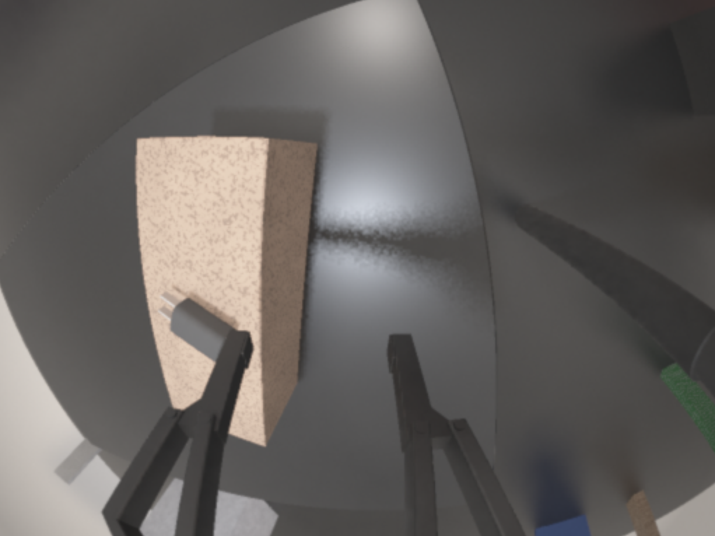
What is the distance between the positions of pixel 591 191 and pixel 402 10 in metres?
1.048

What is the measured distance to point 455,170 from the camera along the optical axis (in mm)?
208

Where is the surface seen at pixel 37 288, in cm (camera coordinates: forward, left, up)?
(36.4, 61.8, -4.3)

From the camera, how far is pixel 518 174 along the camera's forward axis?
887 millimetres

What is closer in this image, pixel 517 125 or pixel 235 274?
pixel 235 274

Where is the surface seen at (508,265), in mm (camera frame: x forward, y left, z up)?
(996, -530, 9)

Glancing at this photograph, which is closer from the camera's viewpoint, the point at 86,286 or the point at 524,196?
the point at 86,286

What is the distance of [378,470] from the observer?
13.26 inches

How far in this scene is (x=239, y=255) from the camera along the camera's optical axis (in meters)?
0.159

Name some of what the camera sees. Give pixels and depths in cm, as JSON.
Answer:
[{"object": "charger", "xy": [196, 325], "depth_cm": 16.0}, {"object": "box", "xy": [228, 259], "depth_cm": 16.1}]

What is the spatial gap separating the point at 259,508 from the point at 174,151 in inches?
103.85

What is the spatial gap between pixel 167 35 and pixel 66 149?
95.9 cm

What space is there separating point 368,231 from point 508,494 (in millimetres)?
2173

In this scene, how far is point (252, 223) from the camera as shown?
15.2 centimetres

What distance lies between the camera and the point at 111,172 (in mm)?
251

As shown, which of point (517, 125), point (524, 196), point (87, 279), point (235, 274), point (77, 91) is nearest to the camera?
point (235, 274)

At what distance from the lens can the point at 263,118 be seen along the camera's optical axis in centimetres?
21.4

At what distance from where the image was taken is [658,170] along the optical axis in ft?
2.472
